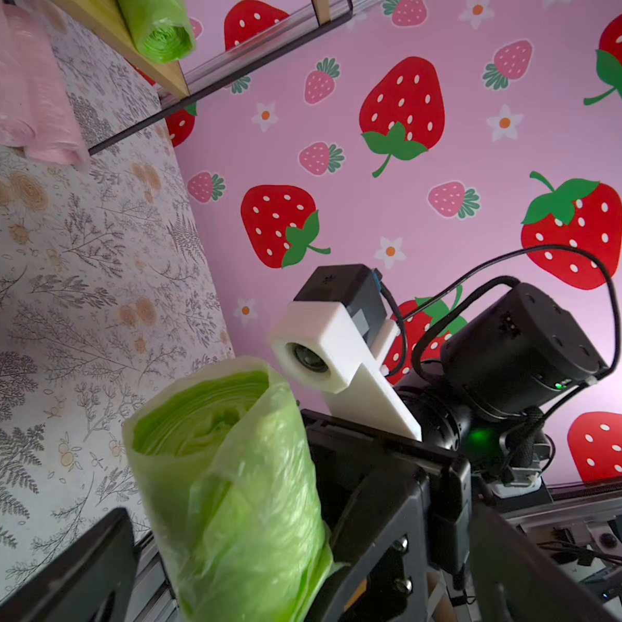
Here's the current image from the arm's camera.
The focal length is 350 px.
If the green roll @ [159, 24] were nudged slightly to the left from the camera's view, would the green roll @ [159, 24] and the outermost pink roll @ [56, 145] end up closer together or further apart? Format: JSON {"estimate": "closer together"}
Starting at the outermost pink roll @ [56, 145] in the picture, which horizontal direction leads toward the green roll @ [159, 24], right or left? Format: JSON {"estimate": "right"}
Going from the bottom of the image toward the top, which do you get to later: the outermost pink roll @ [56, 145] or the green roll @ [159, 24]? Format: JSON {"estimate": "the green roll"}
